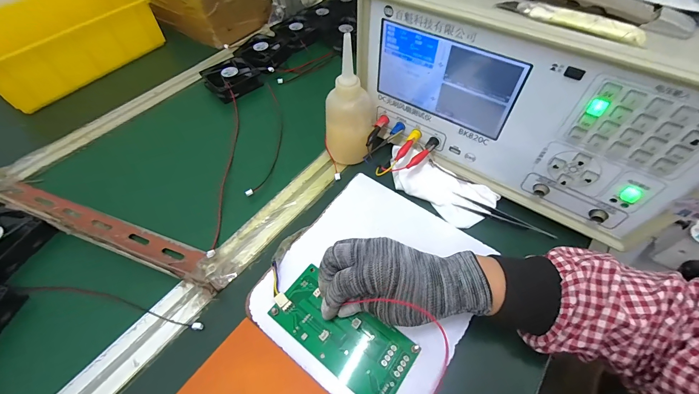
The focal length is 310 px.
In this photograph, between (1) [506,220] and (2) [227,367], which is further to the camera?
(1) [506,220]

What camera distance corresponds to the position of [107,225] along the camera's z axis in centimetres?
38.4

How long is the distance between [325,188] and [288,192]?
0.160 ft

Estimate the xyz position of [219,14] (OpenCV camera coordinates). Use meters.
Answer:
(-0.242, -0.340, 0.577)

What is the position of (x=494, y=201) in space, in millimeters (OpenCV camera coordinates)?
(176, 5, 377)

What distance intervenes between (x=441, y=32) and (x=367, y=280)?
24.6cm

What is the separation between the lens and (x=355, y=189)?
1.270 ft

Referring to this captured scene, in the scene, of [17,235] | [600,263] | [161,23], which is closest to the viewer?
[600,263]

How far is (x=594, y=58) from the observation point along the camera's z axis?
0.24 meters

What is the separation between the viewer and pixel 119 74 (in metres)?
0.58

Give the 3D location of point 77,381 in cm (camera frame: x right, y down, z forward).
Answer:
(-25.4, 17.2, 28.8)

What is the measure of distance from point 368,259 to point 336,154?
7.79 inches

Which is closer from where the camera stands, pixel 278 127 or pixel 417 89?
pixel 417 89

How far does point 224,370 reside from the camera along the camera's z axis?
10.65 inches

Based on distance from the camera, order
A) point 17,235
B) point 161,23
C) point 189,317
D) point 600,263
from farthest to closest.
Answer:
point 161,23
point 17,235
point 189,317
point 600,263

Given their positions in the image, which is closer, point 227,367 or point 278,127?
point 227,367

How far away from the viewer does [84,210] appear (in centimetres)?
39.8

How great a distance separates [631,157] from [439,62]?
193 mm

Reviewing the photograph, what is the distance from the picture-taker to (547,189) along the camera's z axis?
0.34 metres

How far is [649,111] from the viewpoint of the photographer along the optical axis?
9.60 inches

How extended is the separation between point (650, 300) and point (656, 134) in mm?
134

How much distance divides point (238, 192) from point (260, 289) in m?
0.15

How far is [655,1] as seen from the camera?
0.837 ft
